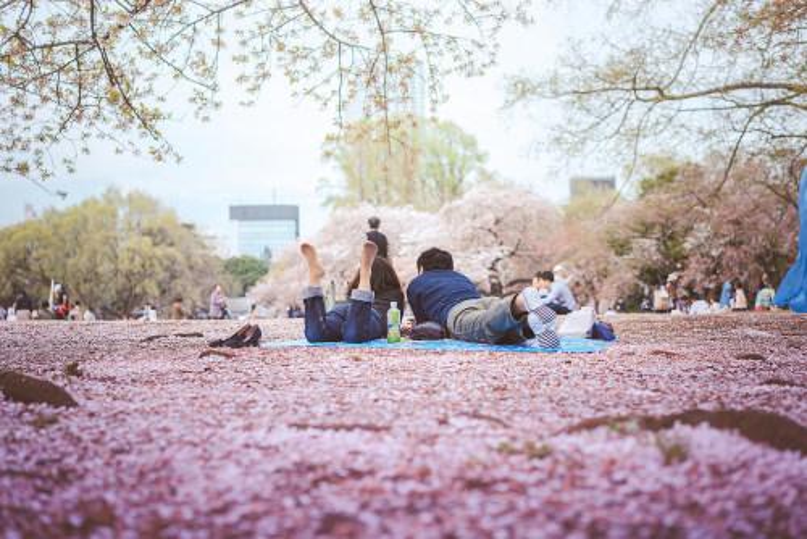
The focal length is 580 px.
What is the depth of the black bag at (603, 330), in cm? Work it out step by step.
Edges: (590, 335), (615, 335)
Physical size ≈ 32.6 cm
Size in the image = 615 − 590 = 25 px
Depth = focal length × physical size ÷ size in the image = 580 × 32.6 ÷ 25 = 756.3 cm
